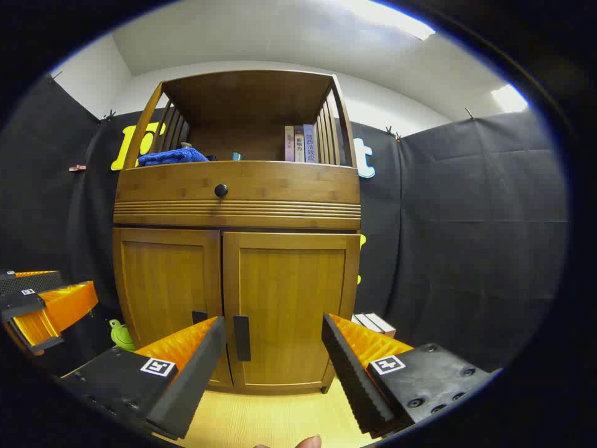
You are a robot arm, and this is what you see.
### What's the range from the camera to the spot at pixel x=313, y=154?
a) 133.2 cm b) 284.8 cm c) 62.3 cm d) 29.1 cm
c

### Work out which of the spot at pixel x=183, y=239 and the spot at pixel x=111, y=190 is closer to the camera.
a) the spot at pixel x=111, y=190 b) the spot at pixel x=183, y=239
b

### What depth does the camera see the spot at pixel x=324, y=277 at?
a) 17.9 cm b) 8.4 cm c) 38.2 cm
c

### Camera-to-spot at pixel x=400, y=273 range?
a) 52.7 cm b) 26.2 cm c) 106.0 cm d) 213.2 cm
c

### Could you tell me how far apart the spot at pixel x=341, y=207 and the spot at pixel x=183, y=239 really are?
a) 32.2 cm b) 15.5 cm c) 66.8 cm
a

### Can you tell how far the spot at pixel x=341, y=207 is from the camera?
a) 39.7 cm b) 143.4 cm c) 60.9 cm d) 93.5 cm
a

